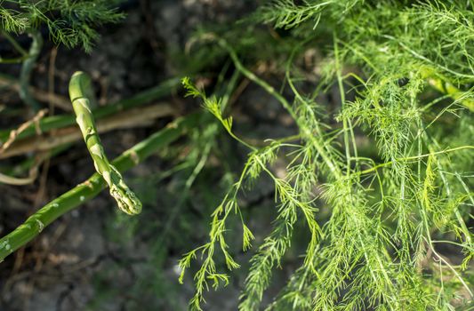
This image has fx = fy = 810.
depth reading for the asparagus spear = 60.3 centimeters
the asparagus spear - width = 1.1 centimeters
